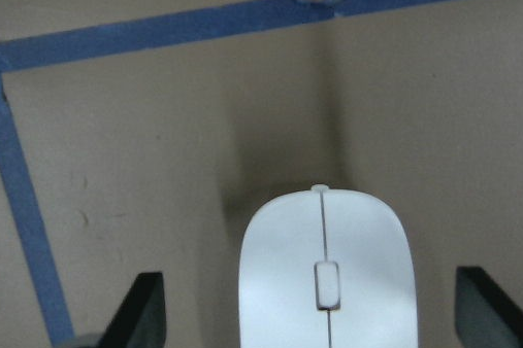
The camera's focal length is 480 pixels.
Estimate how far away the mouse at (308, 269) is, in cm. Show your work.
True span ≈ 5.5 cm
Edges: (239, 269), (413, 269)
Span in pixels = 413 − 239 = 174 px
Depth = focal length × true span ÷ span in pixels = 480 × 5.5 ÷ 174 = 15.2 cm
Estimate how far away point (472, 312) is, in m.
0.13
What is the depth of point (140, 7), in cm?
15.3
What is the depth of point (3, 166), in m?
0.17
